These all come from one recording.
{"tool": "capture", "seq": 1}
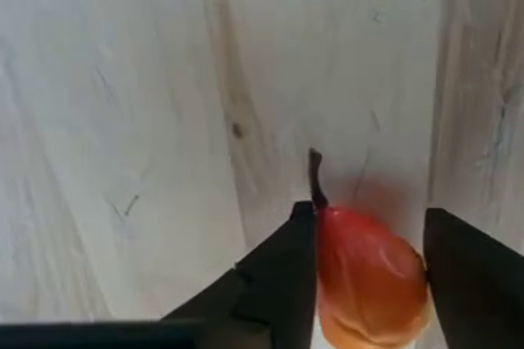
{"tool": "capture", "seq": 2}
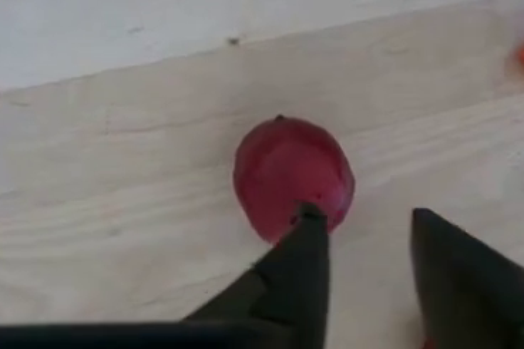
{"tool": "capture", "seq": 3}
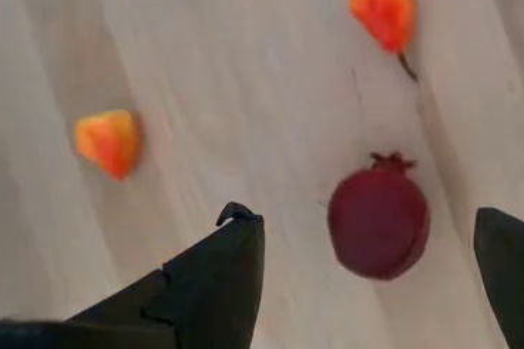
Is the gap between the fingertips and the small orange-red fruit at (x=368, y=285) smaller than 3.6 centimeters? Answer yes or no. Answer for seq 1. Yes.
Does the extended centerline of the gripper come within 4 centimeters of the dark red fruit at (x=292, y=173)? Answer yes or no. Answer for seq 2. Yes.
